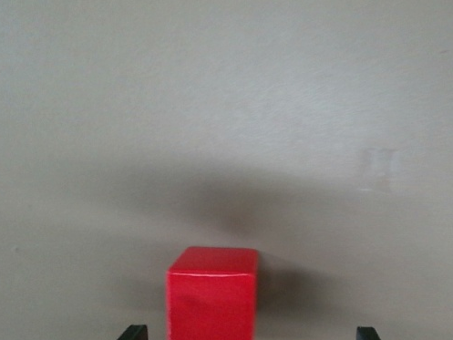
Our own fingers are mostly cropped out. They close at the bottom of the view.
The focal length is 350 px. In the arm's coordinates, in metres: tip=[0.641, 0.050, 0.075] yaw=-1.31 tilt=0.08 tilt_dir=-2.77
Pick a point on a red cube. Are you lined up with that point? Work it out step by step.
Red cube: pixel (212, 297)
Going straight down, the gripper lands at: (255, 314)
Offset right in the image ≈ -0.022 m
Offset up in the image ≈ 0.010 m
Image right, in the arm's axes = (cos(yaw), sin(yaw)) = (cos(-1.31), sin(-1.31)) = (0.258, -0.966)
Image up, in the arm's axes = (-sin(yaw), cos(yaw)) = (0.966, 0.258)
Move = offset right × image right + offset up × image up = -0.022 × (0.258, -0.966) + 0.010 × (0.966, 0.258) = (0.004, 0.024) m
Target = tip + move = (0.641, 0.050) + (0.004, 0.024) = (0.645, 0.074) m
Length of the move = √(0.004² + 0.024²) = 0.024 m
Lined up (within 0.02 m)? 0.024 ≥ 0.02, so no
